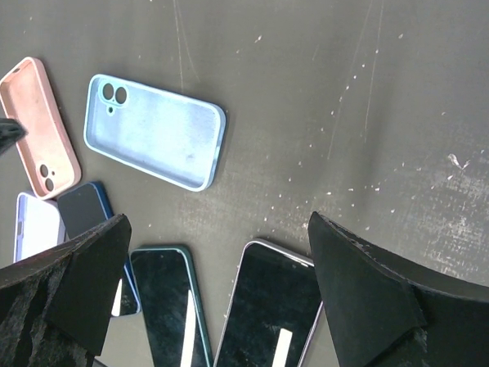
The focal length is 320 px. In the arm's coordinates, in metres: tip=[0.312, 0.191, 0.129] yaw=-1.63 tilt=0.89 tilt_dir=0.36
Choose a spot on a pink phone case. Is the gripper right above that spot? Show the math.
Pink phone case: at (46, 151)
Where the gripper would land: (286, 192)
Offset right in the image ≈ -0.281 m
Offset up in the image ≈ 0.028 m
Image right, in the arm's axes = (cos(yaw), sin(yaw)) = (cos(-1.63), sin(-1.63)) = (-0.059, -0.998)
Image up, in the arm's axes = (-sin(yaw), cos(yaw)) = (0.998, -0.059)
Move = offset right × image right + offset up × image up = -0.281 × (-0.059, -0.998) + 0.028 × (0.998, -0.059) = (0.045, 0.279) m
Target = tip + move = (0.312, 0.191) + (0.045, 0.279) = (0.357, 0.470) m
Length of the move = √(0.045² + 0.279²) = 0.283 m
Lined up (within 0.02 m)? 0.283 ≥ 0.02, so no
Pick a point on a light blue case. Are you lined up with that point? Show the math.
Light blue case: at (166, 133)
Where the gripper would land: (286, 192)
Offset right in the image ≈ -0.111 m
Offset up in the image ≈ 0.047 m
Image right, in the arm's axes = (cos(yaw), sin(yaw)) = (cos(-1.63), sin(-1.63)) = (-0.059, -0.998)
Image up, in the arm's axes = (-sin(yaw), cos(yaw)) = (0.998, -0.059)
Move = offset right × image right + offset up × image up = -0.111 × (-0.059, -0.998) + 0.047 × (0.998, -0.059) = (0.053, 0.108) m
Target = tip + move = (0.312, 0.191) + (0.053, 0.108) = (0.365, 0.299) m
Length of the move = √(0.053² + 0.108²) = 0.120 m
Lined up (within 0.02 m)? 0.120 ≥ 0.02, so no
